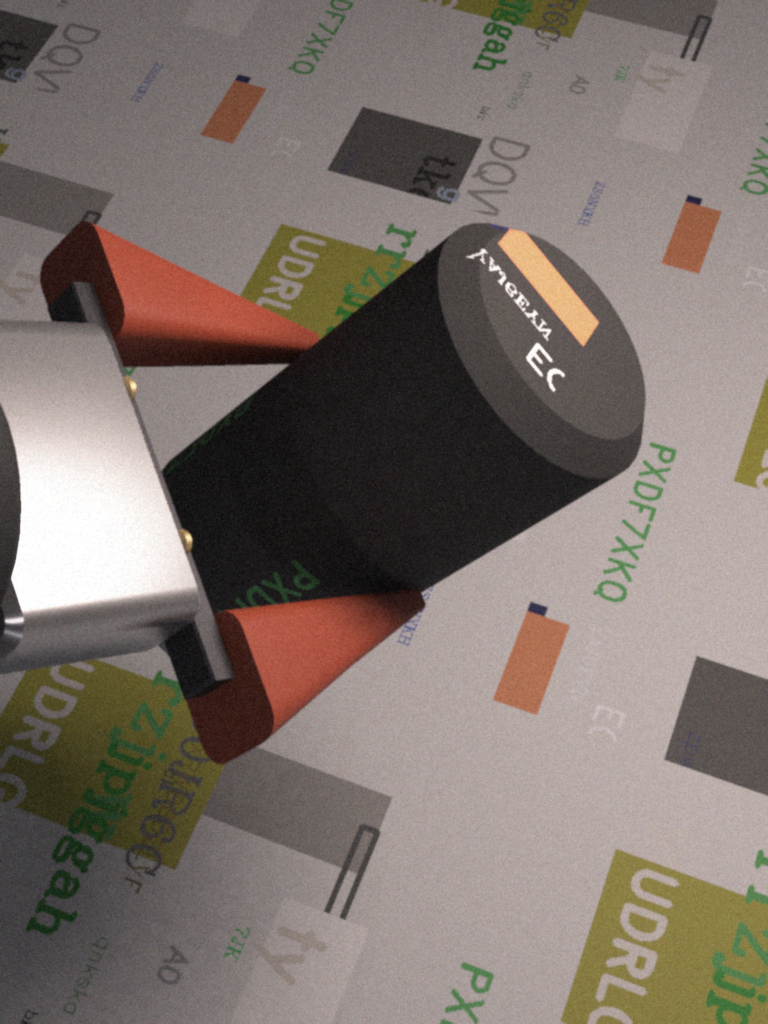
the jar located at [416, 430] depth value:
302 millimeters
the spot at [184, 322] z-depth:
318 millimeters
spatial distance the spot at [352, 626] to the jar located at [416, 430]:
44 millimeters
